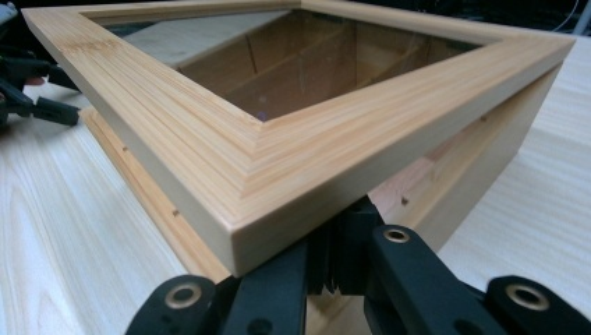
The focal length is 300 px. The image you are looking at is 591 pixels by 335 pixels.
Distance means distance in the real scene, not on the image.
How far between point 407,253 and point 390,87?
0.06 meters

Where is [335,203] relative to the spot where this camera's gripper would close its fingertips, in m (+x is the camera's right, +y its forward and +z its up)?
(0.000, -0.042, -0.002)

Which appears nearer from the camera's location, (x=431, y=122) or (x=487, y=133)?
(x=431, y=122)

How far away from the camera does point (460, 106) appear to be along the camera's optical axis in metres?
0.09

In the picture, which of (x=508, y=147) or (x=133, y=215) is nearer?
(x=508, y=147)

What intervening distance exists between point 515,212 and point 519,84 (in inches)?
3.79

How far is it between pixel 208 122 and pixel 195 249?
0.152 ft

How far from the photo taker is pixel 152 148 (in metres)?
0.07

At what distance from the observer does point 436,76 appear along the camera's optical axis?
0.12 metres

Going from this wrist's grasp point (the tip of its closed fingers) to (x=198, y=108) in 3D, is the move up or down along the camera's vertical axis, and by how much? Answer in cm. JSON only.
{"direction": "up", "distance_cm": 2.4}

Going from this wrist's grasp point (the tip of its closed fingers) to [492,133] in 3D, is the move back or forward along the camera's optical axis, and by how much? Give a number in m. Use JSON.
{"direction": "forward", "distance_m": 0.035}

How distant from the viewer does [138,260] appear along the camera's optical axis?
213 mm

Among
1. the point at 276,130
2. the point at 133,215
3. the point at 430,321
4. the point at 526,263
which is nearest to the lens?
the point at 430,321

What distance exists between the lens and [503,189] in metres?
0.21

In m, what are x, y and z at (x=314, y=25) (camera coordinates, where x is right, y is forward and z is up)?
(0.019, 0.300, 0.140)

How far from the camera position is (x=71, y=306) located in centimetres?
19.5

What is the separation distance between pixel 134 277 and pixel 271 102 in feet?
0.52

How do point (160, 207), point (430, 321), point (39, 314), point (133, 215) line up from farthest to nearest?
1. point (133, 215)
2. point (39, 314)
3. point (160, 207)
4. point (430, 321)

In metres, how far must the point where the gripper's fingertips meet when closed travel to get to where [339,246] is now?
0.04

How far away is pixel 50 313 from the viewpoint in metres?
0.19

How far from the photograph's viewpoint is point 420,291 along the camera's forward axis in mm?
54

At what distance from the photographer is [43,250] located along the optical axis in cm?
23.1

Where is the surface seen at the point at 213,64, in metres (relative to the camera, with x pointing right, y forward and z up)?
(-0.068, 0.255, 0.086)

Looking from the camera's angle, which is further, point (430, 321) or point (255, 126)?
point (255, 126)

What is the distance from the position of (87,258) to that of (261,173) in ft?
0.73

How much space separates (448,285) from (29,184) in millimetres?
372

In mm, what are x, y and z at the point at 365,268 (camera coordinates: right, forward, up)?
(18, 78, -26)
